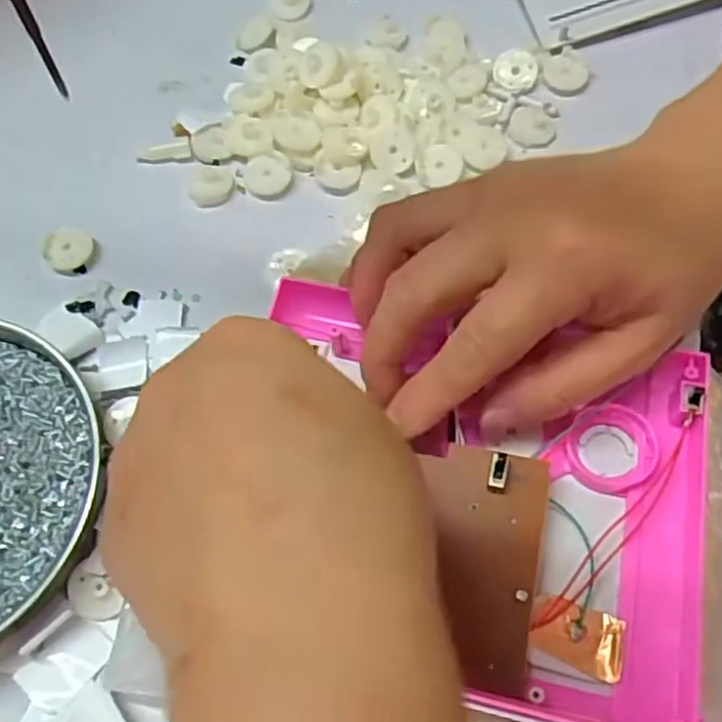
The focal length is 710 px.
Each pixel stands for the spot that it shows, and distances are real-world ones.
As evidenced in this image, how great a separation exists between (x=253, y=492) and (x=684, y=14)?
15.10 inches

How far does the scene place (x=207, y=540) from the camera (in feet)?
0.478

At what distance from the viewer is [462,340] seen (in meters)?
0.225

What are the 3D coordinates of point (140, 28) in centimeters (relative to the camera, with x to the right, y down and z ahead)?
(-12.6, -18.9, 40.3)

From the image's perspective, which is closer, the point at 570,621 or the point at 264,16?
the point at 570,621

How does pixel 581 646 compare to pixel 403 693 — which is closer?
pixel 403 693

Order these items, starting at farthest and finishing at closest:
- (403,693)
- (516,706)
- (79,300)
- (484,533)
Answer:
(79,300) > (484,533) > (516,706) > (403,693)

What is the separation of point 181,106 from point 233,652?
31.6 cm

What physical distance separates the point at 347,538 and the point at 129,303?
0.726 ft

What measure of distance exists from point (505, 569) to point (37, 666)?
6.61 inches

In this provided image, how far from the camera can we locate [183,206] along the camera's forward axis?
0.347 m

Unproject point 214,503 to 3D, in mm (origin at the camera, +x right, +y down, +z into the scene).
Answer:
(-31, 30, 150)

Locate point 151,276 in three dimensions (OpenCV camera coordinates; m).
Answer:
(-0.097, -0.039, 0.329)

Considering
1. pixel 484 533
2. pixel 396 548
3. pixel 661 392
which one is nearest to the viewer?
pixel 396 548

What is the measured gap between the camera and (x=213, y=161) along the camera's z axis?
35.6cm

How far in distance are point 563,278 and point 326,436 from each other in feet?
0.311

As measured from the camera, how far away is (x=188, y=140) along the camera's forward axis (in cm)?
35.7

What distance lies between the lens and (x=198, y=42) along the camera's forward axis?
0.394m

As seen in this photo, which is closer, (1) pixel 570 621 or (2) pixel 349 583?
(2) pixel 349 583

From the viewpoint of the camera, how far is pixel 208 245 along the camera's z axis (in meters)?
0.337

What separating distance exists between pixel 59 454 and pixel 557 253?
197 millimetres

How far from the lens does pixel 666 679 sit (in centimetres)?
21.9

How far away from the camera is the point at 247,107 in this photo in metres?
0.361
